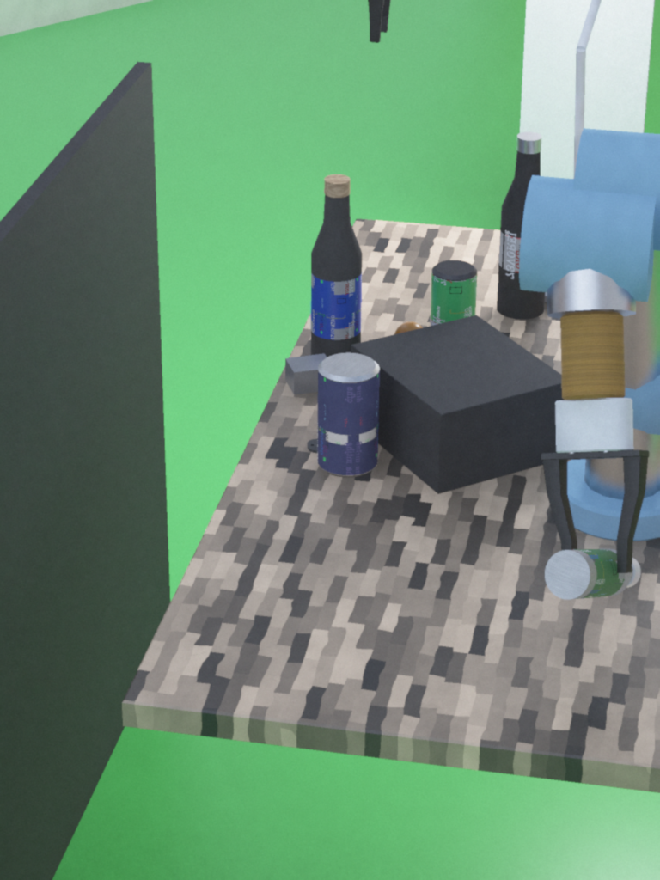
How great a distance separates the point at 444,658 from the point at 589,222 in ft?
1.415

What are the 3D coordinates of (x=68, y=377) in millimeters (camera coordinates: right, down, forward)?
(-328, -78, 2684)

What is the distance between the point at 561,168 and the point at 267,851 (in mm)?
1887

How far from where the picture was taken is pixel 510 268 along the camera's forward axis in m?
2.650

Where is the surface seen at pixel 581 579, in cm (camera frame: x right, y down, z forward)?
(22.3, 12.4, 189.8)

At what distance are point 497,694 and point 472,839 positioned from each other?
3.277 ft

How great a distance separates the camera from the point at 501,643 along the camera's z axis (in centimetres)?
204.2

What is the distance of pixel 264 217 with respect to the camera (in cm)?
483.7

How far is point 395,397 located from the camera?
7.628ft

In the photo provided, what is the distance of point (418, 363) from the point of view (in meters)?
2.349

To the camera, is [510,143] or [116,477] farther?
[510,143]

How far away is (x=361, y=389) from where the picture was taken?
89.33 inches

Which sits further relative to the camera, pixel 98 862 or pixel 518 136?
pixel 98 862

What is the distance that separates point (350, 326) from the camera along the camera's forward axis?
2.528m

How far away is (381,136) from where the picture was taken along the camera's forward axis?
17.395ft

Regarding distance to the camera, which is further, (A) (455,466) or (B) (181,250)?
(B) (181,250)

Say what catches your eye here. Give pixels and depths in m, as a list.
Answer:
- bottle [336, 275]: 2.491 m

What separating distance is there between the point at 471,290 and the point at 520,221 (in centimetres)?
17.9
